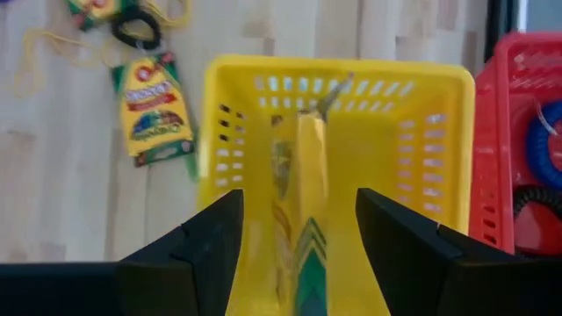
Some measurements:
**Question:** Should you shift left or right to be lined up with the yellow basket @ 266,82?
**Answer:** left

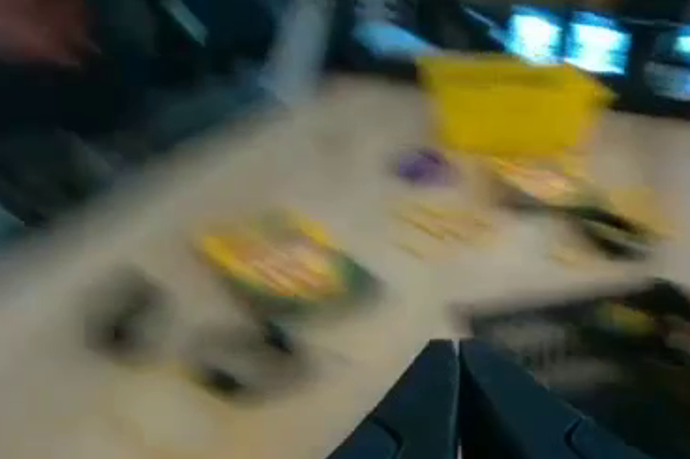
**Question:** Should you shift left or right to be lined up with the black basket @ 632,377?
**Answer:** right

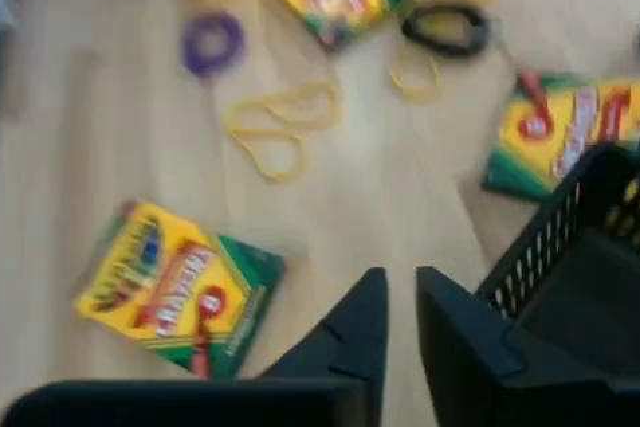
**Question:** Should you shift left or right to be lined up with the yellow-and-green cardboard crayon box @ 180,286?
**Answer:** left

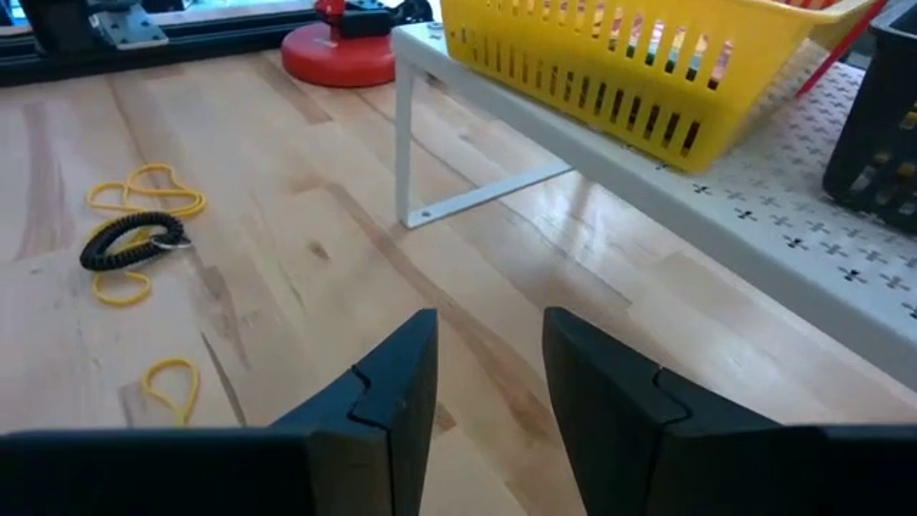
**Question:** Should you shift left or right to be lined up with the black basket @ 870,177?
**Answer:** right

